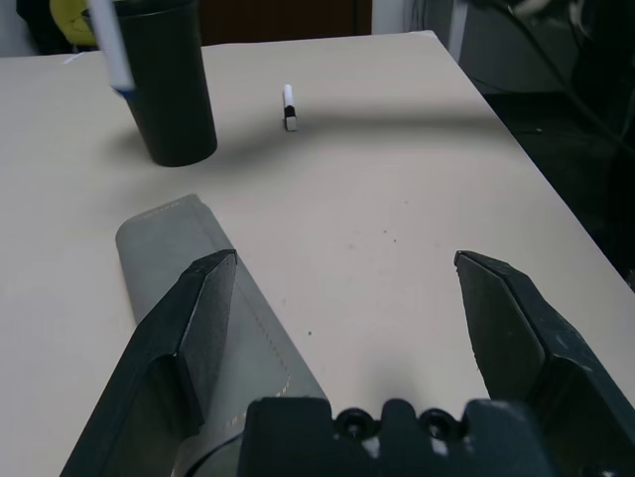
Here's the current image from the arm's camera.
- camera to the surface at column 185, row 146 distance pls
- 31.9cm
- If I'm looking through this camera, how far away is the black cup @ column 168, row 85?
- 28.5cm
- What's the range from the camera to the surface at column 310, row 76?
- 48.2cm
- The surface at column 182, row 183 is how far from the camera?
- 30.9cm
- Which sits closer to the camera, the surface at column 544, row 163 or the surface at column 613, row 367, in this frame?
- The surface at column 613, row 367
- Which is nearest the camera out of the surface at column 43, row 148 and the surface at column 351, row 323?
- The surface at column 351, row 323
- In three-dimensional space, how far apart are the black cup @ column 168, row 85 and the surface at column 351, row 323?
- 21.9cm
